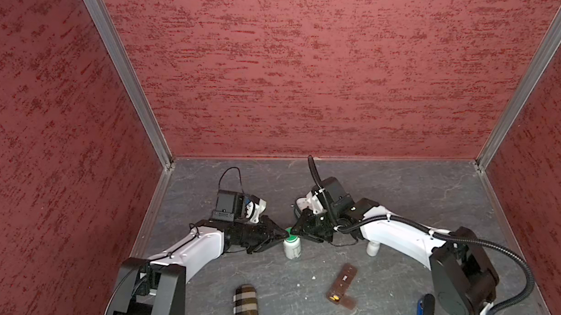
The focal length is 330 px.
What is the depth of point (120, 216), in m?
0.99
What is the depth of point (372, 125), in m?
1.14
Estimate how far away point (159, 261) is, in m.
0.51
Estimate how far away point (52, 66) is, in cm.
72.4
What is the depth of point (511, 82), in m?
1.02
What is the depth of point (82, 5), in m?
0.82
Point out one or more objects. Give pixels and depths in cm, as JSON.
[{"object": "green cap white pill bottle", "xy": [293, 249], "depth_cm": 93.5}, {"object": "small white pill bottle", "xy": [372, 248], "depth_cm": 96.6}, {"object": "plaid glasses case", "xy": [246, 296], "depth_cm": 87.4}]
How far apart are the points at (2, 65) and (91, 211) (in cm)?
37.7
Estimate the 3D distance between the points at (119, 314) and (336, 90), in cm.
82.8
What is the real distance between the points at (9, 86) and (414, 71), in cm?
95.8
